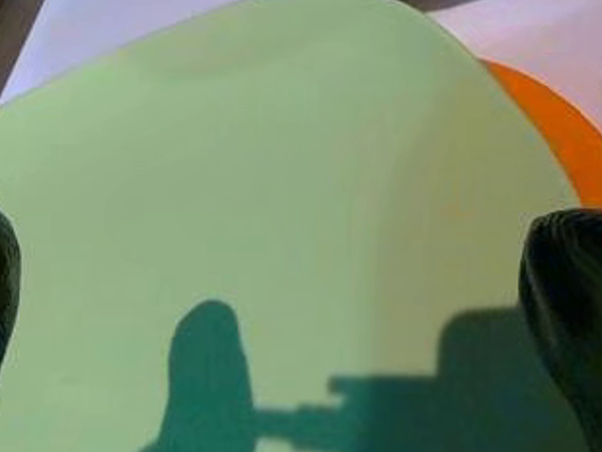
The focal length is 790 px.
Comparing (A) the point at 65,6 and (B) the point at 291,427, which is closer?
(B) the point at 291,427

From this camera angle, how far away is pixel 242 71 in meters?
0.217

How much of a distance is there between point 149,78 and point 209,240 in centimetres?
6.7

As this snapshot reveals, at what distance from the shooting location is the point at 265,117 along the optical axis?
206 millimetres

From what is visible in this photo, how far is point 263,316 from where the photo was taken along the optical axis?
0.164 meters

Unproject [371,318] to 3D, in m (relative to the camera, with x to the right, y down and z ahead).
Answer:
(0.013, 0.017, 0.153)

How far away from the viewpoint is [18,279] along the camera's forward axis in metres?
0.102

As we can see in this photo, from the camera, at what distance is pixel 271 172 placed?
19.3 centimetres

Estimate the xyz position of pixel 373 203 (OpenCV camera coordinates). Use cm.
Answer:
(1.5, -0.5, 17.0)

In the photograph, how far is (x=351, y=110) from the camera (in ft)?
0.636

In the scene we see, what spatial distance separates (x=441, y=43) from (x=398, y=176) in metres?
0.040

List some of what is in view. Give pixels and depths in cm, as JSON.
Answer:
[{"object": "green plate", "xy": [246, 223], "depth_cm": 18.5}]

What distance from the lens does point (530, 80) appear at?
0.204m

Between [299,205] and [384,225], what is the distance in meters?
0.025

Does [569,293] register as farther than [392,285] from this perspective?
No

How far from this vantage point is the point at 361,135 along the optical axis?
0.614 ft

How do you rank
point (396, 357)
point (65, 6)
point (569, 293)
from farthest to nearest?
point (65, 6)
point (396, 357)
point (569, 293)
